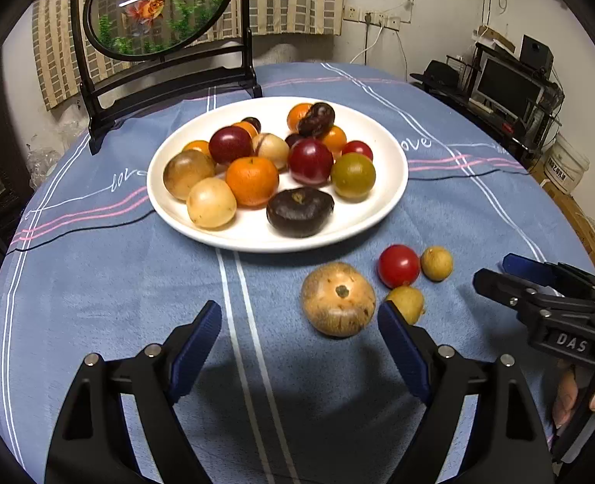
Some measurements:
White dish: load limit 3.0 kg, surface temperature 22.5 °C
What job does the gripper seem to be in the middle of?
Picking up or sorting fruit
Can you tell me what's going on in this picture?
A black gripper with blue pads reaches toward some round fruits on a blue cloth, next to a white dish full of assorted fruits, with another gripper at the right.
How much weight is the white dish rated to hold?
The white dish is rated to hold 3.0 kg.
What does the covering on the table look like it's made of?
Fabric
What's the 3D distance the white plate at (x=380, y=210) to the big tan fruit at (x=338, y=299)? Give it in inches. Round it. Digits only.
3
Ranking pixel (x=444, y=193) and the white plate at (x=380, y=210) by distance from the camera, which comes out farther?
pixel (x=444, y=193)
